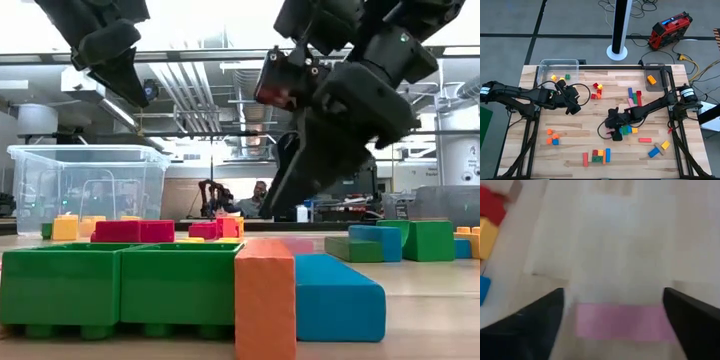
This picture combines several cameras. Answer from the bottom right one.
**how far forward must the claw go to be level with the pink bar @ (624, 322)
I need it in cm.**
1.2 cm.

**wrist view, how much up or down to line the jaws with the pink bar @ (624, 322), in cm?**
Down by 3.1 cm.

